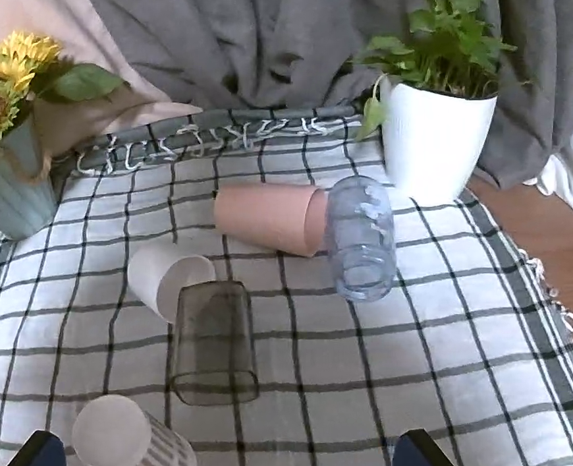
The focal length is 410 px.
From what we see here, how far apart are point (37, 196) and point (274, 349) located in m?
0.386

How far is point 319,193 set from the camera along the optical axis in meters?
0.412

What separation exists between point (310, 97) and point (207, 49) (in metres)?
0.162

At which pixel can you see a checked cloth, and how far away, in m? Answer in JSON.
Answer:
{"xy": [322, 426], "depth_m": 0.296}

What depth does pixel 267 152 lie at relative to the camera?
584 mm

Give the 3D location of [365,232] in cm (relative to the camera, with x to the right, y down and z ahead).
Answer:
(7.3, -0.2, 36.8)

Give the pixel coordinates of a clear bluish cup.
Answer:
[361,236]

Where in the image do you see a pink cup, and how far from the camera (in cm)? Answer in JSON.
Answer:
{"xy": [269, 217], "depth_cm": 40.2}

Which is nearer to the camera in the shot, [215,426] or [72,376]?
[215,426]

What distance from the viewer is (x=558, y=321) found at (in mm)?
355

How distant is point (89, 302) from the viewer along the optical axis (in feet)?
1.307

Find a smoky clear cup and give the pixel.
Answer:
(213, 342)

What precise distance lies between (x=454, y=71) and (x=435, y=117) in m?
0.080

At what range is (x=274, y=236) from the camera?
1.334ft

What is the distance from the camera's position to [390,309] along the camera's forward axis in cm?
38.0

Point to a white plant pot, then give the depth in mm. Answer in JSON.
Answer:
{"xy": [433, 142], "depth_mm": 432}

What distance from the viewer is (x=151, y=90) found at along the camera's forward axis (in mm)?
602

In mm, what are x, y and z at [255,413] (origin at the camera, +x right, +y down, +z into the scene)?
(-23, 145, 305)

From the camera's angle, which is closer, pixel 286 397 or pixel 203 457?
pixel 203 457

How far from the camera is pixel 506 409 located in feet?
0.967

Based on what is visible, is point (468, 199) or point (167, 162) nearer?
point (468, 199)

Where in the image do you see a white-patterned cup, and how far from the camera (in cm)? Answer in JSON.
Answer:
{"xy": [137, 458], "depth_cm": 19.9}

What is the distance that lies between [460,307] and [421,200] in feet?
0.543
